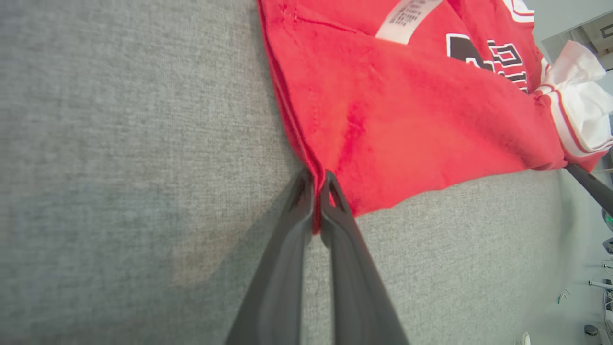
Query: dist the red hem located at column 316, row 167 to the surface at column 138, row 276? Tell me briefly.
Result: Around 7 centimeters.
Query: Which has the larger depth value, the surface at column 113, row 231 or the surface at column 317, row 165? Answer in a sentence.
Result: The more distant is the surface at column 317, row 165.
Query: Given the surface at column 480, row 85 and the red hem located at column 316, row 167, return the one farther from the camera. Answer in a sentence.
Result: I'd go with the surface at column 480, row 85.
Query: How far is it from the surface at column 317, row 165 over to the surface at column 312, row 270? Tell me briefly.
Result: roughly 4 centimeters
